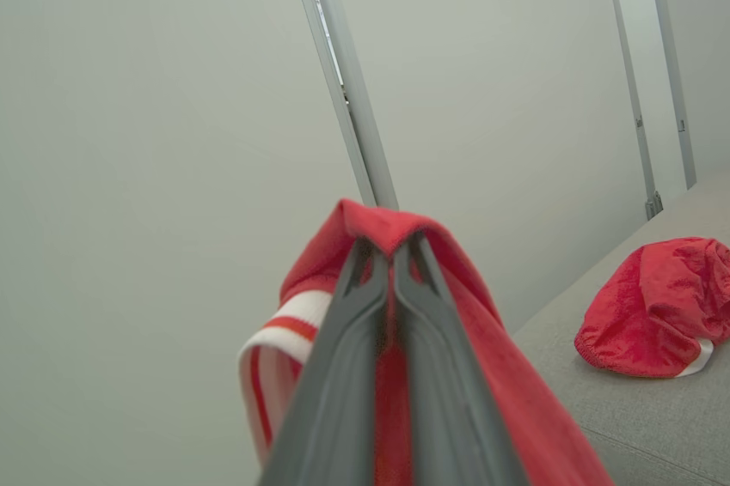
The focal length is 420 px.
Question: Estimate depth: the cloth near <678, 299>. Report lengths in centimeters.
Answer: approximately 42.4 cm

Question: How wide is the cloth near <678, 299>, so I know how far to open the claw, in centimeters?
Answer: approximately 13.5 cm

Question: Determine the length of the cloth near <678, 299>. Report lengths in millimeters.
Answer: approximately 189 mm

